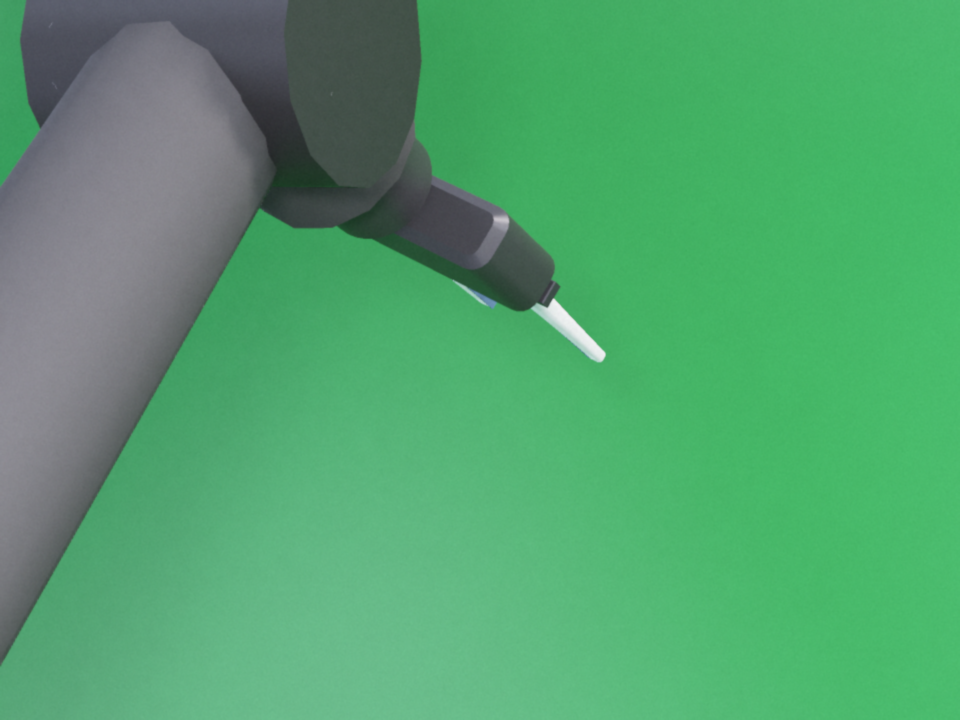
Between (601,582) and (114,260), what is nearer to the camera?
(114,260)

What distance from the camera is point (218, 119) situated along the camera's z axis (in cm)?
57.0

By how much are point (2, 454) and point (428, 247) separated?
25.0 centimetres

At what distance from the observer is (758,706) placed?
99.8 cm

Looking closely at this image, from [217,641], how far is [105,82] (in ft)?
2.018

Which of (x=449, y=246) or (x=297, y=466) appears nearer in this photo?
(x=449, y=246)

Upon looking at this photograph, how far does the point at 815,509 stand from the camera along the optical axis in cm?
105.8

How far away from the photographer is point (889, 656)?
0.992m

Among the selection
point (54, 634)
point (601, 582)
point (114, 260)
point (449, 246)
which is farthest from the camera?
point (54, 634)

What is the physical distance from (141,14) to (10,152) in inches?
36.32

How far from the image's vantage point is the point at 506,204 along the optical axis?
127.3 cm

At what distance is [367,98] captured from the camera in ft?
2.014

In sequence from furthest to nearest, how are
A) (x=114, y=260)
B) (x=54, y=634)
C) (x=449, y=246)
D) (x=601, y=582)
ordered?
(x=54, y=634) > (x=601, y=582) > (x=449, y=246) > (x=114, y=260)

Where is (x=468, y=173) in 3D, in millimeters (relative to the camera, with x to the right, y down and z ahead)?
(-8, -124, 1302)

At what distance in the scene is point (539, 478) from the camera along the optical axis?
1131 millimetres

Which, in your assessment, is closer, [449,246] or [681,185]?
[449,246]

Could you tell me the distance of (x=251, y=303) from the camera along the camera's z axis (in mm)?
1294

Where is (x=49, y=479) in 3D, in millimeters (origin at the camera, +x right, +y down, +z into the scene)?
(-110, 30, 500)

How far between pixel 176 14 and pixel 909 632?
0.568m

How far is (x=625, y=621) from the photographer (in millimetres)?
1054

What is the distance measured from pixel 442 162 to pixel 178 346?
0.770 m

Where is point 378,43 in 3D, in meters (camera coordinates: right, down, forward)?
(-0.032, -0.100, 0.619)

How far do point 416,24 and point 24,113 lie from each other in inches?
36.27
